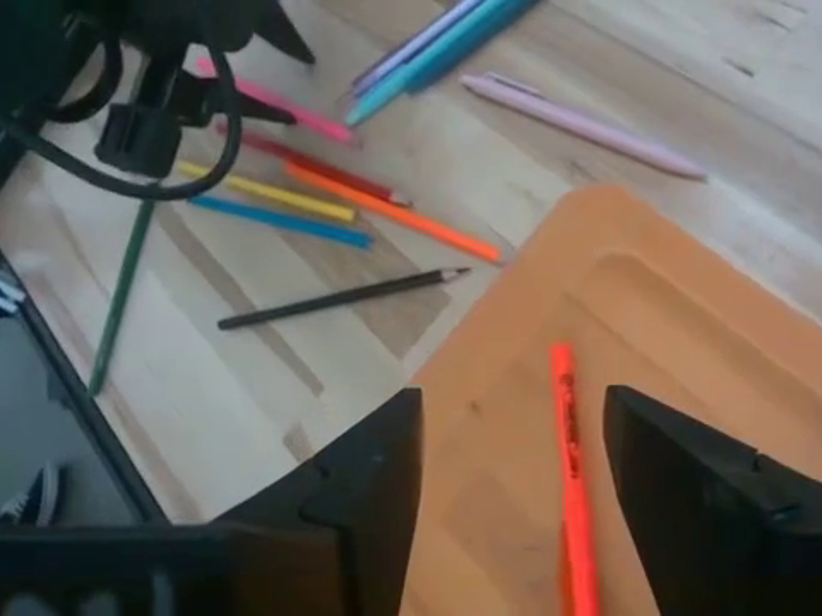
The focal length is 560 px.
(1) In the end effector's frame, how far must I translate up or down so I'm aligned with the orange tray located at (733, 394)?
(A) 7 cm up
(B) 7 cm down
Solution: B
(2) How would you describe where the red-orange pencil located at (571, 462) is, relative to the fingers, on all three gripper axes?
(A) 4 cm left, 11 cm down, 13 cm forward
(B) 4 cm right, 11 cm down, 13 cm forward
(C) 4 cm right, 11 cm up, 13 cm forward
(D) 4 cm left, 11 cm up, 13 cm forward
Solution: B
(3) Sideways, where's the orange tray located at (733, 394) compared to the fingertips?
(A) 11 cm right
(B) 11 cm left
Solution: A
